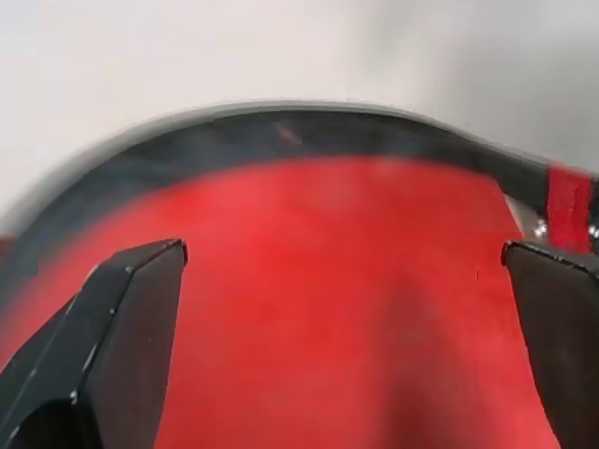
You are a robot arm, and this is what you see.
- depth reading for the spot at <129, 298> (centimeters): 7
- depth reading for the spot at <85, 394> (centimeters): 6
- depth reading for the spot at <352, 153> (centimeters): 19
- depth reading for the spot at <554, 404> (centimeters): 8
